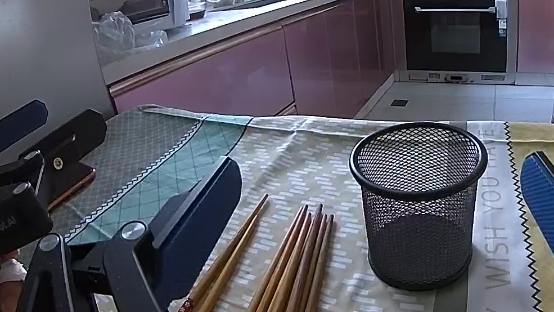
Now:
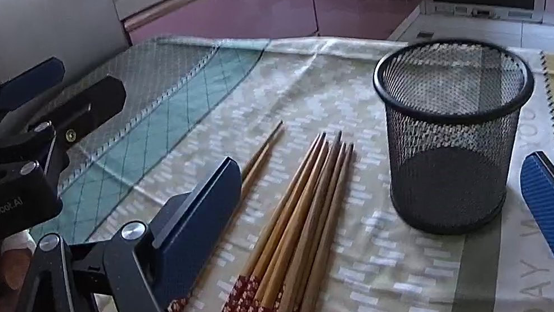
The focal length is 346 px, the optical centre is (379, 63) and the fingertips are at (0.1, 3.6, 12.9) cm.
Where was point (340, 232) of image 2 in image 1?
[325, 292]
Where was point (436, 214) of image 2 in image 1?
[409, 272]
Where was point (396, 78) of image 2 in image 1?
[369, 160]
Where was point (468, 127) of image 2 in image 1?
[432, 200]
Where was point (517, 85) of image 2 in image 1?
[475, 162]
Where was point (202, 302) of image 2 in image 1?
out of view
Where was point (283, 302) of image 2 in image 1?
out of view
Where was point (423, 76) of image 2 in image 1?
[392, 157]
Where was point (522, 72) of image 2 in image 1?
[478, 152]
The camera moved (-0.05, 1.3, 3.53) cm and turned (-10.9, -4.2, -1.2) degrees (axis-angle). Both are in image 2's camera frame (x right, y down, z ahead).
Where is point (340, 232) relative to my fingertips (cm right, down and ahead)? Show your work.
Same point in image 1: (325, 292)
Lens distortion: too large to triangulate
Depth by eye: about 20.6 cm
Right of the camera: about -2.5 cm
Down from the camera: about 11.0 cm
From the fingertips = (right, down, depth) - fingertips = (-2.5, 11.0, 20.6) - (0.1, 3.6, 12.9) = (-2.6, 7.4, 7.7) cm
Would closing now pinch that exact spot? no
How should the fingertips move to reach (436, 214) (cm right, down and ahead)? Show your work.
Same point in image 1: (409, 272)
Lens distortion: too large to triangulate
Depth by eye: about 19.2 cm
Right of the camera: about 3.4 cm
Down from the camera: about 9.1 cm
From the fingertips = (right, down, depth) - fingertips = (3.4, 9.1, 19.2) - (0.1, 3.6, 12.9) = (3.3, 5.5, 6.3) cm
Would closing now pinch that exact spot? no
